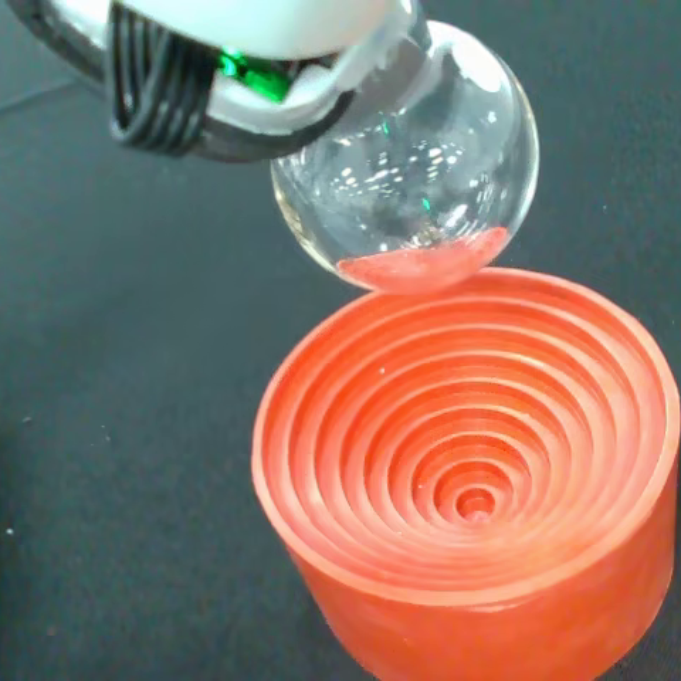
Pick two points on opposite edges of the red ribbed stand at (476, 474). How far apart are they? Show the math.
True size: about 9.3 cm
Edge pixels: (253, 474), (677, 474)
Size in pixels = 677 - 253 = 424 px
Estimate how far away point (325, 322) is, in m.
0.228
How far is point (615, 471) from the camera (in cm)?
19.2
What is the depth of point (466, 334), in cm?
23.0
